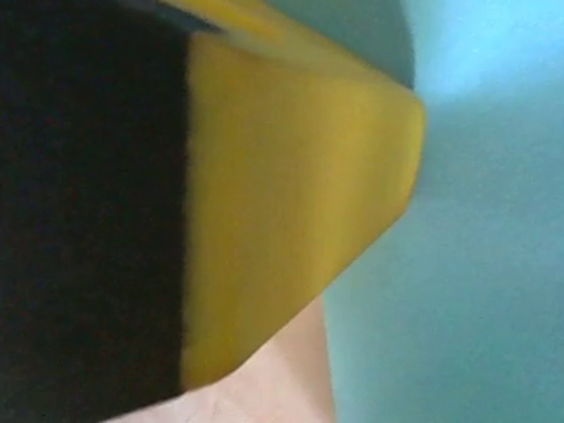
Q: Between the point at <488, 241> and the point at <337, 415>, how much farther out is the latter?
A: Close to 2.1 centimetres.
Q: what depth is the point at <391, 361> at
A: Approximately 9.7 centimetres.
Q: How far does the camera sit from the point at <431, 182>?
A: I'd say 8.8 centimetres.
